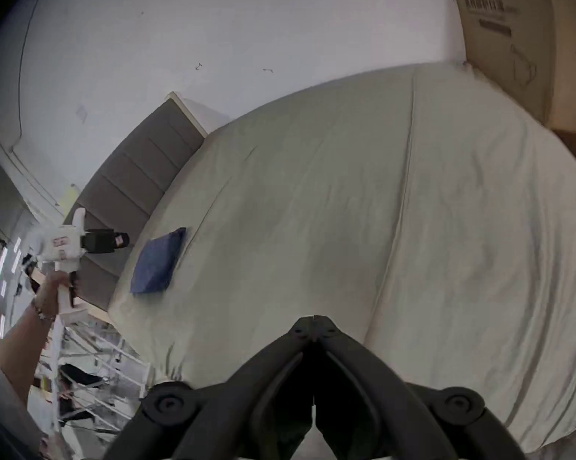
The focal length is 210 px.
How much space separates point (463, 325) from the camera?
170 mm

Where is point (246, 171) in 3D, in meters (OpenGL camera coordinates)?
(-0.124, 0.172, -0.601)

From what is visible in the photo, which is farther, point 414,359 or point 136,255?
point 136,255

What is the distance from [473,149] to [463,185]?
0.111 meters

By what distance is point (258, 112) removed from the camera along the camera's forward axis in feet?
3.098

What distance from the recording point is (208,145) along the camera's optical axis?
102.5cm

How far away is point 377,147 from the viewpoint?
1.313 ft

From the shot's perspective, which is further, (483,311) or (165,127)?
(165,127)

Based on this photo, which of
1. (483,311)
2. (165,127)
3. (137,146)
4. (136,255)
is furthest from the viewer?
(165,127)

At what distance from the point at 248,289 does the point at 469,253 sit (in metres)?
0.353

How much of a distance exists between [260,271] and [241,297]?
0.058 meters

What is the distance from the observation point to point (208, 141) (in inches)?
43.09

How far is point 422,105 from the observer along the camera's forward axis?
1.357ft

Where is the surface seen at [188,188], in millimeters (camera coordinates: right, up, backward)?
(-402, 165, -783)

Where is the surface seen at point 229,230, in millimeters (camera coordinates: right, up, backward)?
(-135, -1, -476)

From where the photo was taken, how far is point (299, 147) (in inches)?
21.18

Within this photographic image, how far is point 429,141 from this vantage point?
0.340 meters

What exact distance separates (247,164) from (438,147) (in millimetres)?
520

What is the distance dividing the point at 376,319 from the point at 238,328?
0.723 feet

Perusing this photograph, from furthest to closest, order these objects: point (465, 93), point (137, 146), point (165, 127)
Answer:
point (165, 127), point (137, 146), point (465, 93)

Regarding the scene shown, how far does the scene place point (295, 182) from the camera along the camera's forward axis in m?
0.456

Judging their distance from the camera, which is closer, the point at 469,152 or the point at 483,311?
the point at 483,311

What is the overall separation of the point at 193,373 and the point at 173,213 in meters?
0.593
